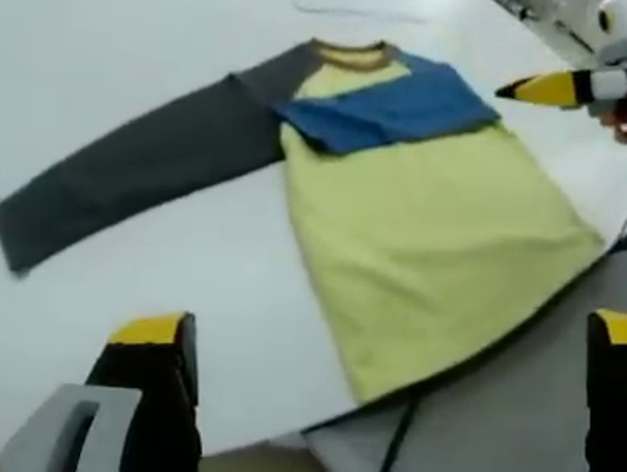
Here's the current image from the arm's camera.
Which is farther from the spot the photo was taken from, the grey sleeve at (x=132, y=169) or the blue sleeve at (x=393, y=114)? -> the blue sleeve
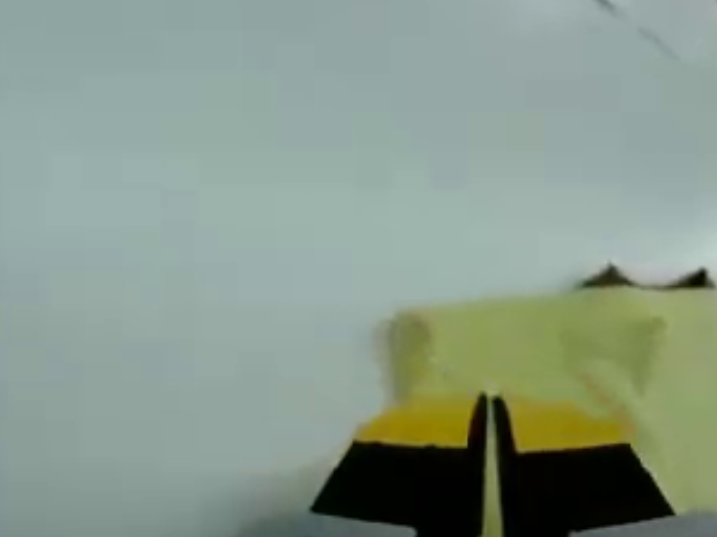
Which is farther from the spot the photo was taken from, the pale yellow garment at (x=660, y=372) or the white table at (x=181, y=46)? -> the pale yellow garment
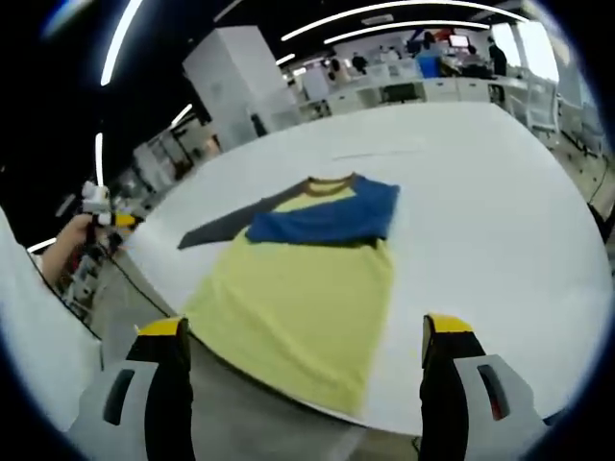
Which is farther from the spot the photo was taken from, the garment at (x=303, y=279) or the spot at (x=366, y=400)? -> the garment at (x=303, y=279)
